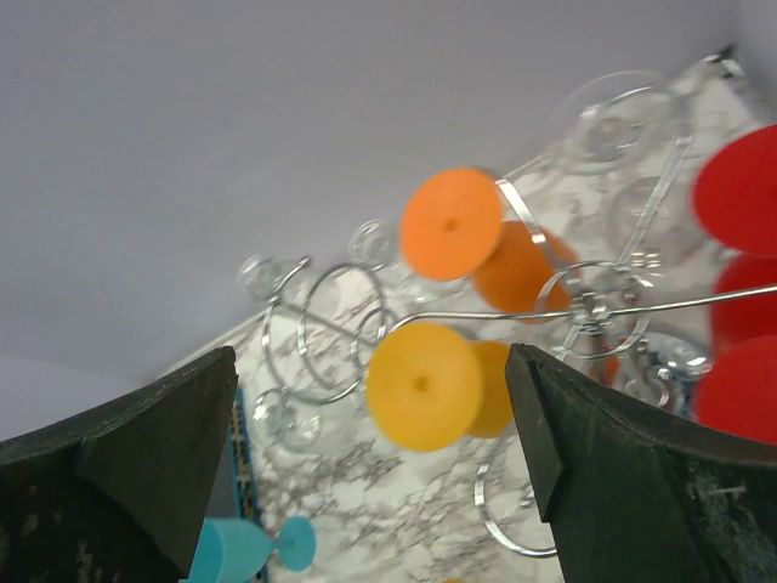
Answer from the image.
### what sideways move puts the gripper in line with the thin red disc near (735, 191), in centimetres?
16.7 cm right, roughly.

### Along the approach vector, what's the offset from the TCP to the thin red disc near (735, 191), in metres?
Still 0.098 m.

